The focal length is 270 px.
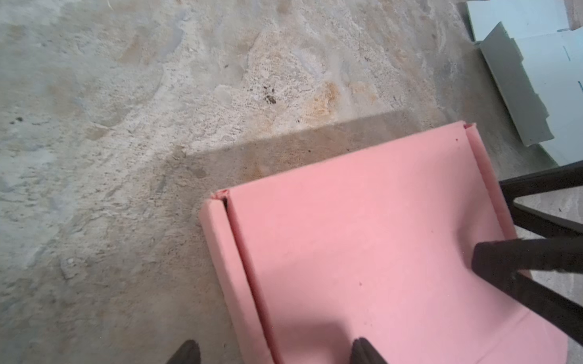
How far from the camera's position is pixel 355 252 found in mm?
106

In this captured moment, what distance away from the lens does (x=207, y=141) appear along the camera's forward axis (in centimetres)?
13.5

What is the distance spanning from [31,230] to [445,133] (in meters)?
0.195

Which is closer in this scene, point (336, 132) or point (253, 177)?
point (253, 177)

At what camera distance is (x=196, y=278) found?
116 mm

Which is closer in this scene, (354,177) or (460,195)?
(354,177)

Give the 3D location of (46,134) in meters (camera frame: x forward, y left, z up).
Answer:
(0.106, 0.102, 0.019)

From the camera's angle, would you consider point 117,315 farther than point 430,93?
No

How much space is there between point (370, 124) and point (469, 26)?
0.594ft

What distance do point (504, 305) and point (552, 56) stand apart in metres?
0.344

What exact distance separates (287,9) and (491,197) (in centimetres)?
16.3

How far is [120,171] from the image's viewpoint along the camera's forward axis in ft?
0.375

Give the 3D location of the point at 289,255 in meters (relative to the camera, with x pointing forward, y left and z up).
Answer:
(0.093, 0.001, -0.025)

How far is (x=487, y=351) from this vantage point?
0.415 feet

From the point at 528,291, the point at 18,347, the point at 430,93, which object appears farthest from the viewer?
the point at 430,93

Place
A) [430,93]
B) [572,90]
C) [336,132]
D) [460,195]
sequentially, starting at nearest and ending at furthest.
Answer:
1. [460,195]
2. [336,132]
3. [430,93]
4. [572,90]

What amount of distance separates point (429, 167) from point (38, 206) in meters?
0.173

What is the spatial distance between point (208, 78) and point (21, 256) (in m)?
0.109

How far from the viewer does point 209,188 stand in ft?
0.423

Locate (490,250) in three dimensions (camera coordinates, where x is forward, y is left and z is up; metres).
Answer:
(0.124, -0.089, -0.029)

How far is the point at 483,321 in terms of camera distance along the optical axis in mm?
130

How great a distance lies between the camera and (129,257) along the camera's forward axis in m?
0.107

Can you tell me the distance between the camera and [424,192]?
13.2cm
